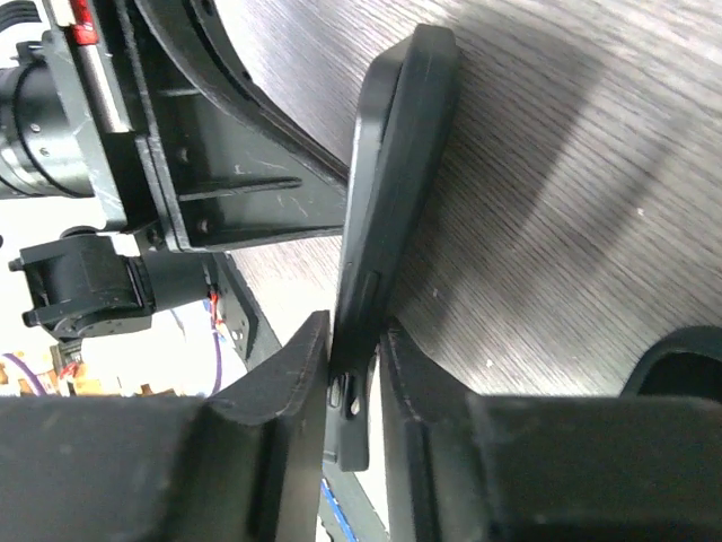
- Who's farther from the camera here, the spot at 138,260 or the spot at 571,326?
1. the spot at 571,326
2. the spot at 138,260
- 2
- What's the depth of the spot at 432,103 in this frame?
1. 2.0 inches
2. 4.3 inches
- 2
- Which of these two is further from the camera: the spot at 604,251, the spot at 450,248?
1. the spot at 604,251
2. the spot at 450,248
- 2
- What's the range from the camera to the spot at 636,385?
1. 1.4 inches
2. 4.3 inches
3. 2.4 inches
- 2
